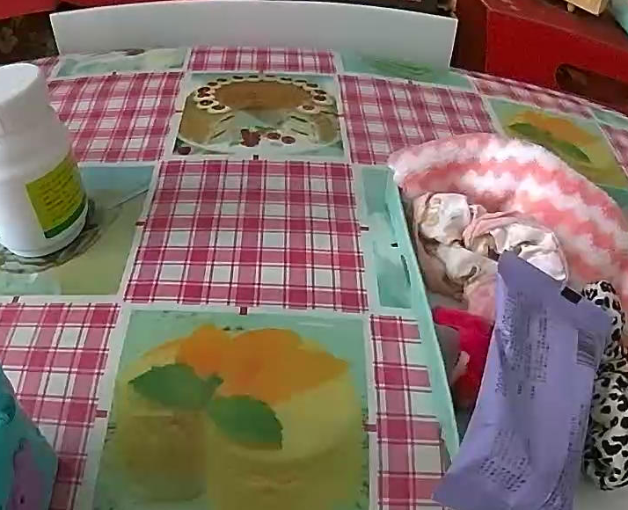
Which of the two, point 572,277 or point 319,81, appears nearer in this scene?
point 572,277

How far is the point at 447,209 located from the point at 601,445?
0.444 ft

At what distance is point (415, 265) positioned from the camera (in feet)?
0.826

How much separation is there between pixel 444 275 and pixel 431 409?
0.229 feet

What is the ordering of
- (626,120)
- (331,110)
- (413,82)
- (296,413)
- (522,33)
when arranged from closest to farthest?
(296,413) → (331,110) → (413,82) → (626,120) → (522,33)

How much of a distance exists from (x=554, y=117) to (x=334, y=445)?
0.377m

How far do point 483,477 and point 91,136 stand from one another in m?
0.339

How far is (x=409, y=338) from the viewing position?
260 millimetres

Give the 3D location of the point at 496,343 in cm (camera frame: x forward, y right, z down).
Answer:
(19.4, 6.9, 3.0)

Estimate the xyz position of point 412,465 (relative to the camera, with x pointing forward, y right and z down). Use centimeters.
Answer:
(21.4, 4.4, 8.6)

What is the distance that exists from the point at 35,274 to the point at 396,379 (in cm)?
20.0

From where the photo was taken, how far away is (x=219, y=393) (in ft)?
0.752

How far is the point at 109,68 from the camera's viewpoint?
435mm

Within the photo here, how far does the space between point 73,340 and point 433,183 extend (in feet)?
0.668

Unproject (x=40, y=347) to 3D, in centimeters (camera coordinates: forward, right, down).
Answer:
(23.8, -13.3, 4.2)

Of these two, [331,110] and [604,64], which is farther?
[604,64]

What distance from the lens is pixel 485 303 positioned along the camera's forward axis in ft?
0.735

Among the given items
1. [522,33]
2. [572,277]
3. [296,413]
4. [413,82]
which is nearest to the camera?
[296,413]

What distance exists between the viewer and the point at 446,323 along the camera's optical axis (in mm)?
226

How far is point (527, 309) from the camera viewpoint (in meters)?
0.204

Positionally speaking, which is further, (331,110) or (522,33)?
(522,33)

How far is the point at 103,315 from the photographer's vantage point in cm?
25.4

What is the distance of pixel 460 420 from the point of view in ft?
0.741
